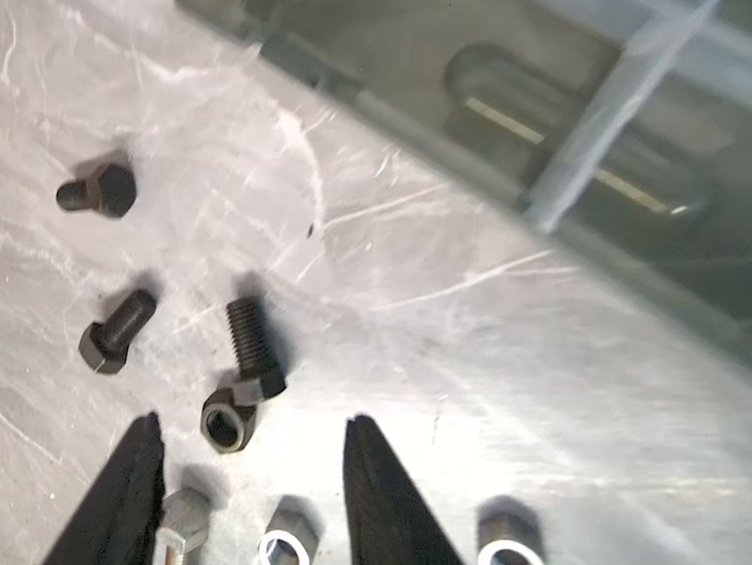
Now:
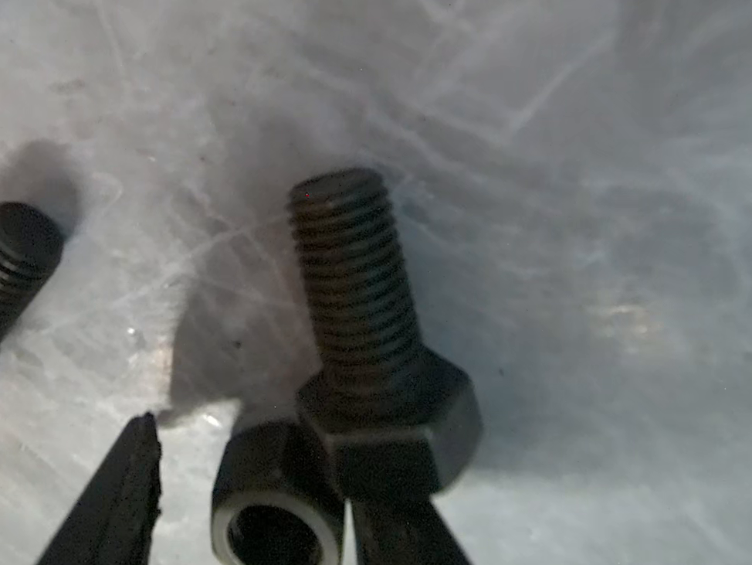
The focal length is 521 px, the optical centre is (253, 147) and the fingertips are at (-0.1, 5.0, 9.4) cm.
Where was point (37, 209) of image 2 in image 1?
[148, 293]
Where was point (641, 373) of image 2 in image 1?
[345, 371]
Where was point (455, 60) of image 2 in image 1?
[280, 255]
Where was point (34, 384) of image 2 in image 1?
[139, 365]
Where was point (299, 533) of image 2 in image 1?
[231, 424]
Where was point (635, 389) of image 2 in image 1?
[344, 378]
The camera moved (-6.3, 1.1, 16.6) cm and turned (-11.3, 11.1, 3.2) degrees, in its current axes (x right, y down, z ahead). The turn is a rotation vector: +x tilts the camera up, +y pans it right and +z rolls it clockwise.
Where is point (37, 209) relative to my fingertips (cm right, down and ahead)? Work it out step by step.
Same point in image 1: (148, 293)
Lens distortion: small
With the camera's turn undone = (148, 293) rotated by (11.3, -11.1, -3.2) degrees = (49, 200)
Disparity in x = 49 - 37 = 12 px
Pixels from centre = 49 - 253 = -204 px
Depth = (focal length * move right - pixels from centre * move ahead) / disparity = (521 * (-6.3) - (-204) * 16.6) / 12 = (-3282.3 - (-3386.4)) / 12 = 104.1 / 12 = 8.7 cm
Right of the camera = (x - centre x) * depth / focal length = (37 - 253) * 8.7 / 521 = -3.6 cm
Down from the camera = (y - centre y) * depth / focal length = (209 - 147) * 8.7 / 521 = 1.0 cm
From the fingertips = (right, down, depth) - fingertips = (-3.6, 1.0, 8.7) - (-0.1, 5.0, 9.4) = (-3.5, -4.0, -0.7) cm
Between the fingers? no
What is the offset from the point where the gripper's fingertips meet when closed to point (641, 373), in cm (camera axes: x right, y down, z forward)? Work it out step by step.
Same point in image 1: (345, 371)
Lens distortion: small
With the camera's turn undone = (345, 371) rotated by (11.3, -11.1, -3.2) degrees = (249, 252)
Disparity in x = 249 - 641 = -392 px
Pixels from centre = 249 - 253 = -4 px
Depth = (focal length * move right - pixels from centre * move ahead) / disparity = (521 * (-6.3) - (-4) * 16.6) / (-392) = (-3282.3 - (-66.4)) / (-392) = -3215.9 / (-392) = 8.2 cm
Right of the camera ≈ 6.1 cm
Down from the camera ≈ 3.3 cm
From the fingertips = (right, down, depth) - fingertips = (6.1, 3.3, 8.2) - (-0.1, 5.0, 9.4) = (6.2, -1.7, -1.2) cm
Between the fingers? no
